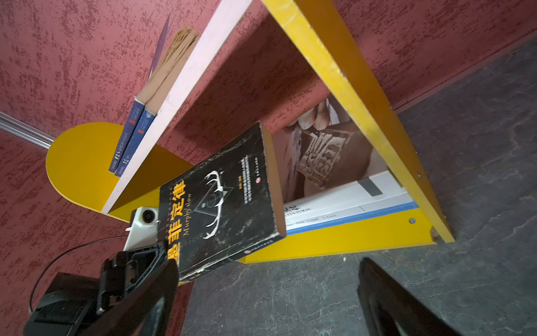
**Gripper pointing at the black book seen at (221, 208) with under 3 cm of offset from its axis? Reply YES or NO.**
NO

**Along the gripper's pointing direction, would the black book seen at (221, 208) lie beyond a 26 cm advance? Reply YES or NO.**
NO

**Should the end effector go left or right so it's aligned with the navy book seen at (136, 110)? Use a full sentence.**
The navy book seen at (136, 110) is positioned to the gripper's left.

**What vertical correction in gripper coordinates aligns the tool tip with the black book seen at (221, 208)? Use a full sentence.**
For the arm to point straight at the black book seen at (221, 208), its up/down shift in the end effector's frame is 5.8 cm down.

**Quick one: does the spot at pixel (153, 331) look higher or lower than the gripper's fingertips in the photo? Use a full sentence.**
In the photo, the spot at pixel (153, 331) appears lower than the gripper's fingertips.

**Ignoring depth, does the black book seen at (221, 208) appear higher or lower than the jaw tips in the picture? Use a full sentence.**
The black book seen at (221, 208) is higher in the picture.

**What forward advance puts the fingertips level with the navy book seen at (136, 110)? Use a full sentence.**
The gripper's remaining advance to be level with the navy book seen at (136, 110) is 10.5 cm.

